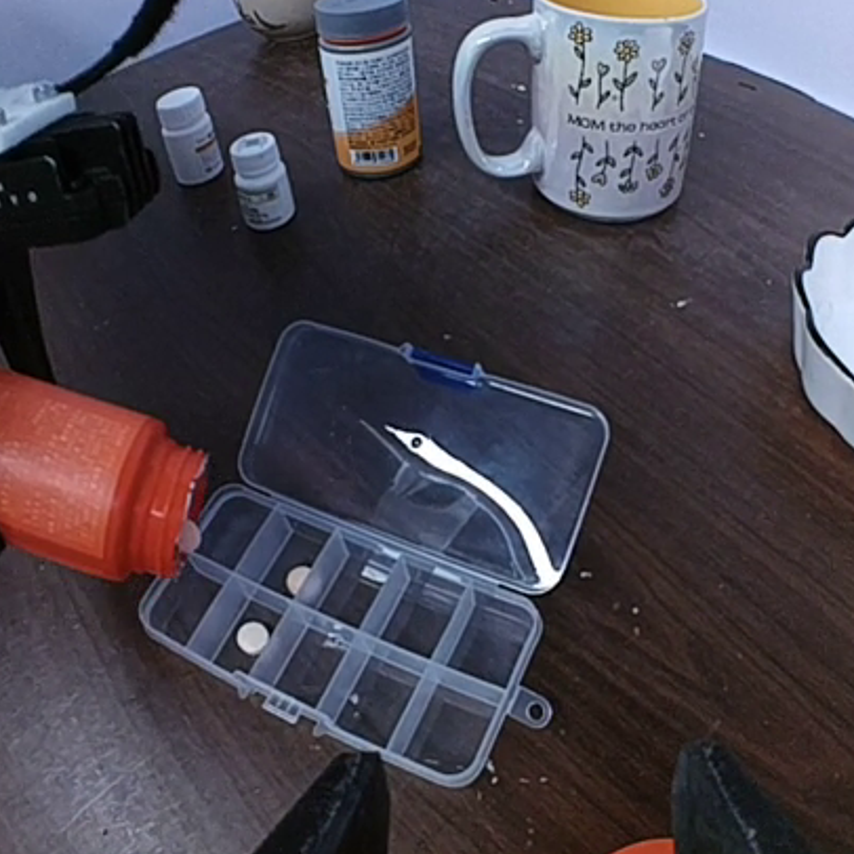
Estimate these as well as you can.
In image terms, the vertical direction the pill box @ x=430, y=482 must move to reach the small white bottle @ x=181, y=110 is up.
In the image, the sideways direction away from the pill box @ x=430, y=482 for the gripper is right.
If the pill box @ x=430, y=482 were picked up and set down at the small white bottle, it would have traveled across the image to the left.
The correct sideways move for the gripper to line up with the flowered mug is to the right.
The vertical direction in the picture that takes the flowered mug to the pill box @ x=430, y=482 is down.
